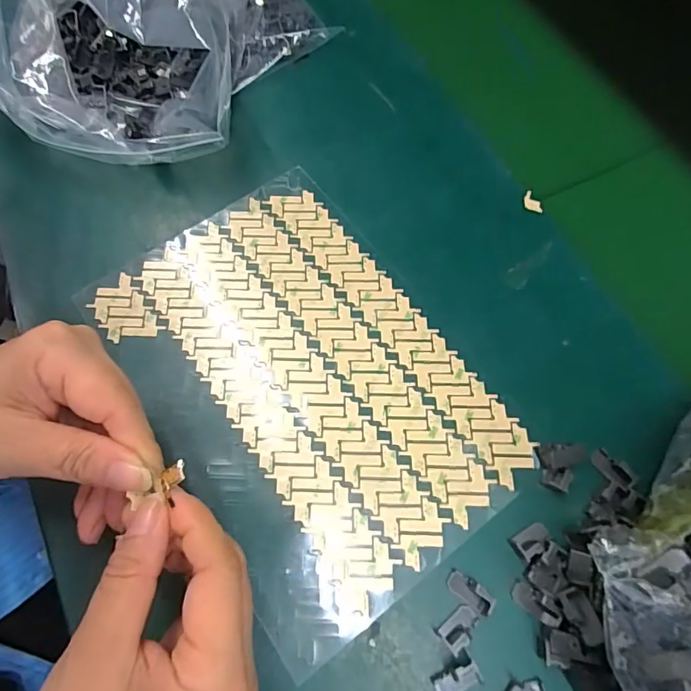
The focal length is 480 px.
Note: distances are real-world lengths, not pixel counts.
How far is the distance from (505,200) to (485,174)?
0.02 meters

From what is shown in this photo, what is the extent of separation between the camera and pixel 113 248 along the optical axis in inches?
11.77

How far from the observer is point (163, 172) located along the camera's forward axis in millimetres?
325

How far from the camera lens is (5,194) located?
0.30 m

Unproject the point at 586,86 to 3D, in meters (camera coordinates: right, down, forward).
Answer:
(0.189, -0.207, 0.394)

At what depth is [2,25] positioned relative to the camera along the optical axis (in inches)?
11.74

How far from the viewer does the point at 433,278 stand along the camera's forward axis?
314 millimetres

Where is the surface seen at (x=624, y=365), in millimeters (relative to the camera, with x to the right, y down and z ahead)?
(162, 10, 305)

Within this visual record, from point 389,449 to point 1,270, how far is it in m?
0.22

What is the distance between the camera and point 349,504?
26.3 cm

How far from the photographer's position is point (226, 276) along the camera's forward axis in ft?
0.99

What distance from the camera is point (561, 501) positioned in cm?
27.5

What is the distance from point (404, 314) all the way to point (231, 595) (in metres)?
0.19

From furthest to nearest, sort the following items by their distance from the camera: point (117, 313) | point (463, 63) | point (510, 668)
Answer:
point (463, 63), point (117, 313), point (510, 668)

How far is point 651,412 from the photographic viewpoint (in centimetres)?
29.2

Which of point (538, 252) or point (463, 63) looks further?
point (463, 63)

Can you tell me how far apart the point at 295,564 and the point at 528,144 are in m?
0.32

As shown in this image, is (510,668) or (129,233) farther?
(129,233)

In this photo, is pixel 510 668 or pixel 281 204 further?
pixel 281 204

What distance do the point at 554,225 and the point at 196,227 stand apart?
242 millimetres

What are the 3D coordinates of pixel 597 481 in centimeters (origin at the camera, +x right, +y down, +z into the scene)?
(13.2, 7.1, 27.8)

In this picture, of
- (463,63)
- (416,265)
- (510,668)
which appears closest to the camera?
(510,668)

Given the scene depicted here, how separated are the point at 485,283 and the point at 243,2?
0.971ft
